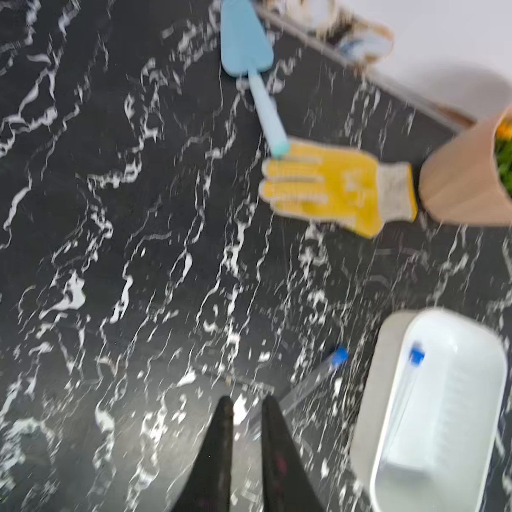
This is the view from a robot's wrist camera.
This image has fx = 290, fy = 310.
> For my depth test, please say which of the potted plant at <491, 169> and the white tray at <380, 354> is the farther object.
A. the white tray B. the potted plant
A. the white tray
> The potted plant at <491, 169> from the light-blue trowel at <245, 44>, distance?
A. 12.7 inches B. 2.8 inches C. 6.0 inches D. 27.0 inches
A. 12.7 inches
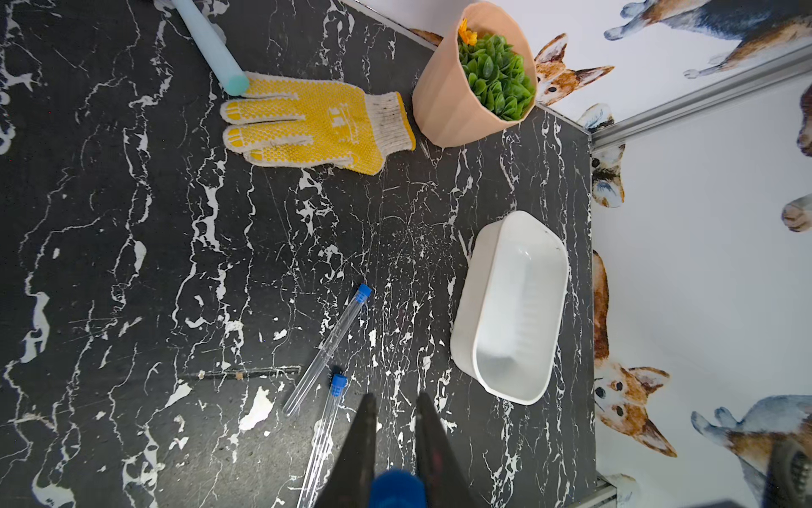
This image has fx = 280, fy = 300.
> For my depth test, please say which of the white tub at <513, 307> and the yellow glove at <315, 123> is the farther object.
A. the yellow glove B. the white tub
B. the white tub
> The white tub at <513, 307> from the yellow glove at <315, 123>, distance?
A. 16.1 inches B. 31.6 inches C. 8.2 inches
A. 16.1 inches
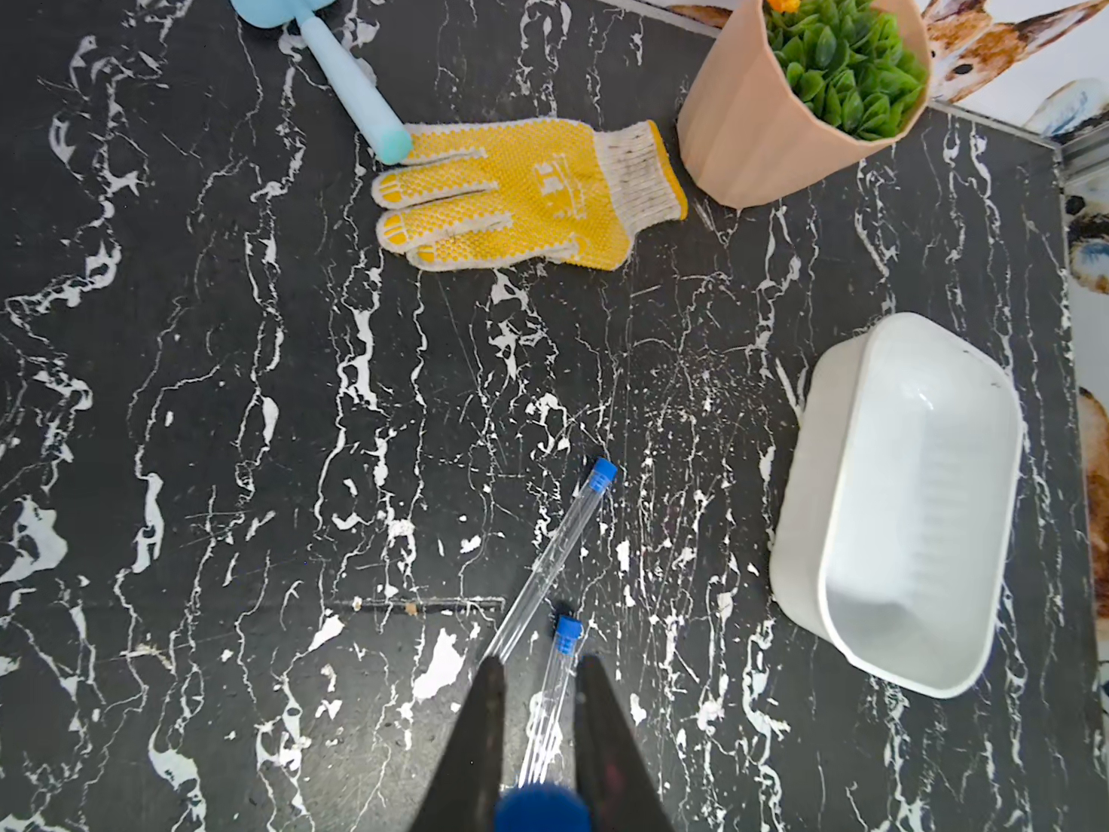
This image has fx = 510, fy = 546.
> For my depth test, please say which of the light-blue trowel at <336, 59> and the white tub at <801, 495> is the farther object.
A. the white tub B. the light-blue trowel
A. the white tub
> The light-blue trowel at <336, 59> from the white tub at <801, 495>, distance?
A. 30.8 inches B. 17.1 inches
B. 17.1 inches
